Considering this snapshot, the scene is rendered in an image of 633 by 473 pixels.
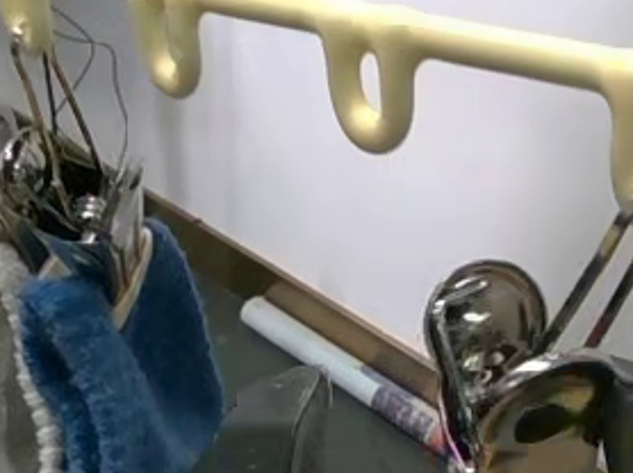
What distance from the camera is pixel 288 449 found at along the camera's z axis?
78 millimetres

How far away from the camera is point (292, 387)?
92mm

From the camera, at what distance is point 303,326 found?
1.306 meters

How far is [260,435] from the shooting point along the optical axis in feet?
0.263

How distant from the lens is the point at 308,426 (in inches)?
3.33

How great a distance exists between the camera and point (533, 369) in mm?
93

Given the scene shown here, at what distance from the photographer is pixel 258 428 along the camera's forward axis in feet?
0.267

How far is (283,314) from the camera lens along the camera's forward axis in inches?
51.69

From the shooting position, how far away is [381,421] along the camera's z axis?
1.210 m
